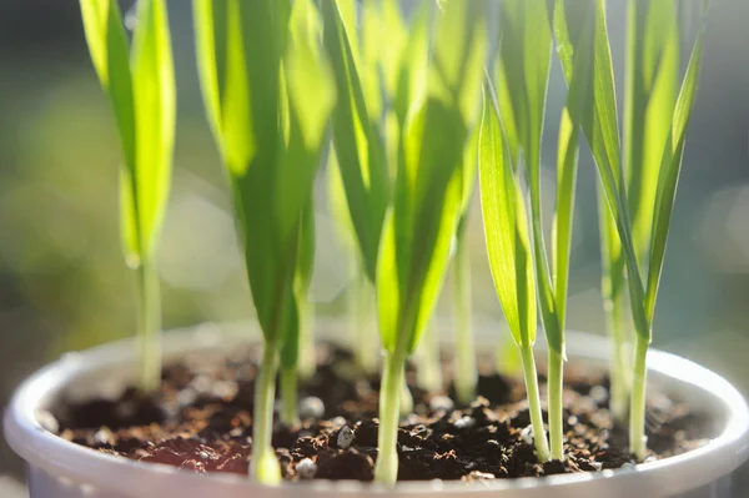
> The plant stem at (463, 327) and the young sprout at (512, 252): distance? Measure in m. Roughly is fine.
I'd say 0.05 m.
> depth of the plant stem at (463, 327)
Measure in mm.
206 mm from the camera.
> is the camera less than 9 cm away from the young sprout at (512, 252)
No
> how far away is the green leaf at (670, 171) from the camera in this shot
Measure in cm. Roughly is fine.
Depth: 16 cm.
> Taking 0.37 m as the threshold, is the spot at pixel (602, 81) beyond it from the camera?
No
